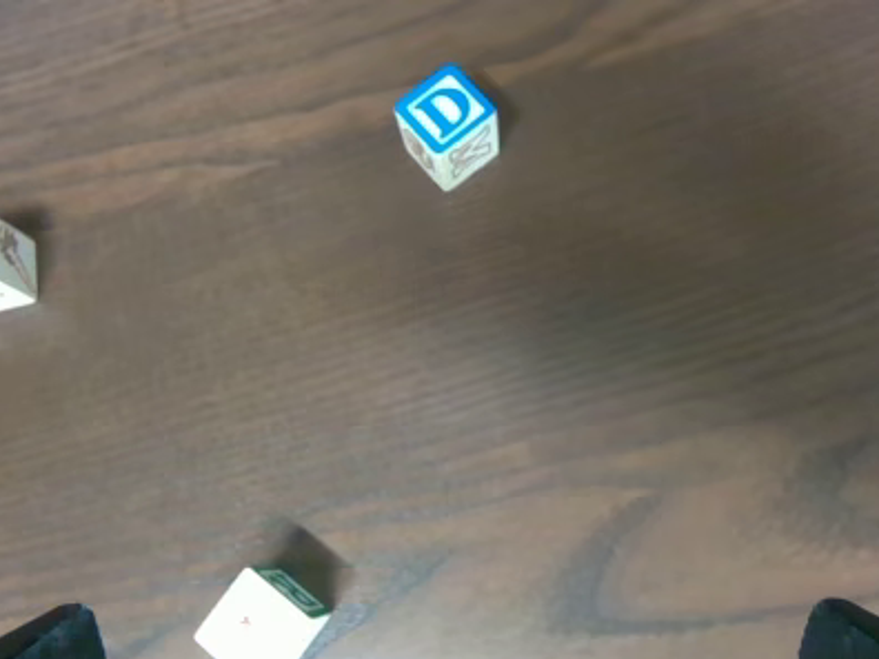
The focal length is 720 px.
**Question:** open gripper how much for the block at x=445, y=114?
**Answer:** 3.4 cm

